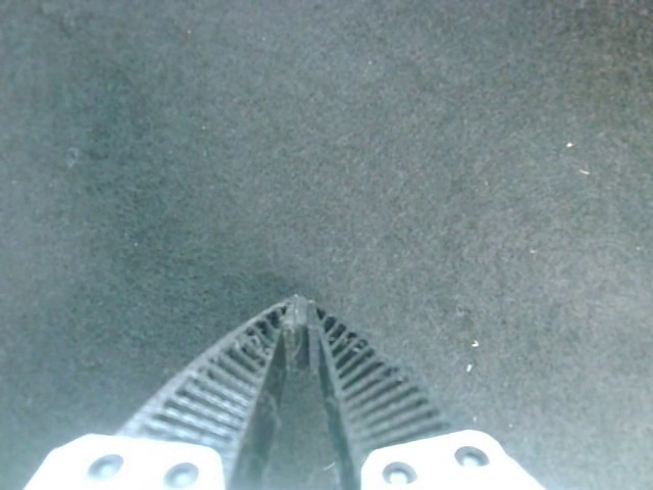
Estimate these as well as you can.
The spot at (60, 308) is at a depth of 164 mm.
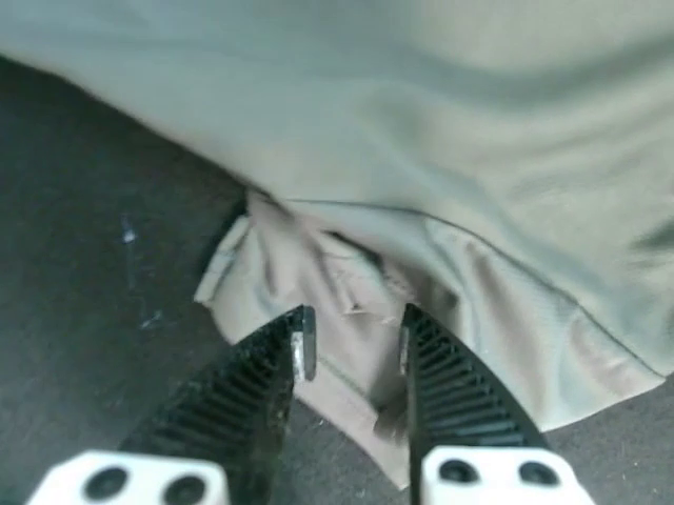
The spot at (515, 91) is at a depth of 125 mm.
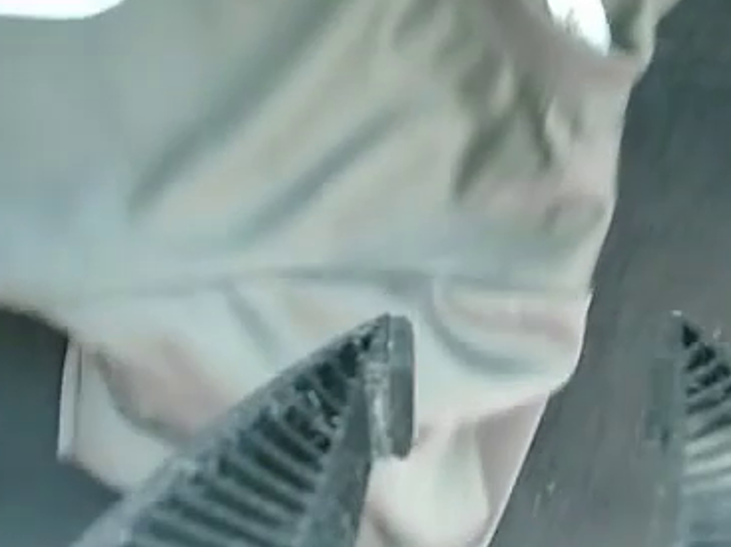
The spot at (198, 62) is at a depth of 225 mm.
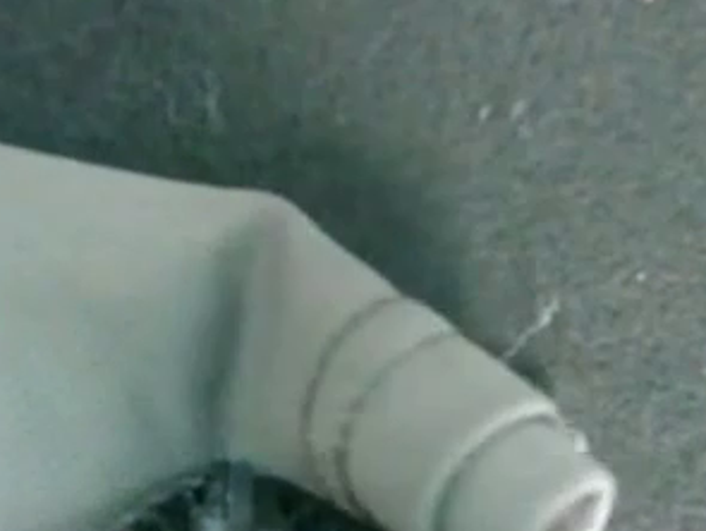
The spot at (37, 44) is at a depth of 142 mm.
